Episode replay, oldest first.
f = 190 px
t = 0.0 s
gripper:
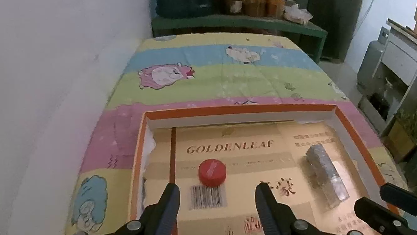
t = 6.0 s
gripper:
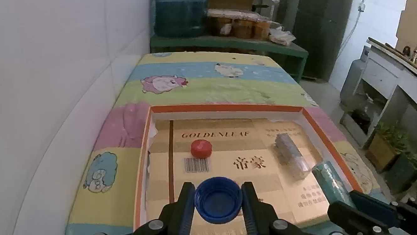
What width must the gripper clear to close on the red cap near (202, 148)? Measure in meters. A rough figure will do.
Just about 0.03 m.
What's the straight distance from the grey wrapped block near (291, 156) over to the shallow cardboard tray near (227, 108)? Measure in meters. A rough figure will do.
approx 0.14 m
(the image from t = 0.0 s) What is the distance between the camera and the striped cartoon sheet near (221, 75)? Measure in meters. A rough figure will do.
Depth: 0.37 m.
